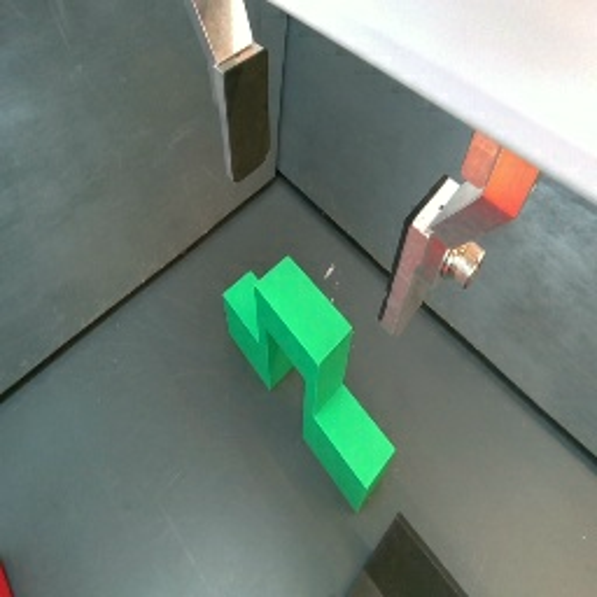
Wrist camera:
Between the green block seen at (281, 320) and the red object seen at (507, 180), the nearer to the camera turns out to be the red object.
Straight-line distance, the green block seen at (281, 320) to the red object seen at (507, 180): 0.158 m.
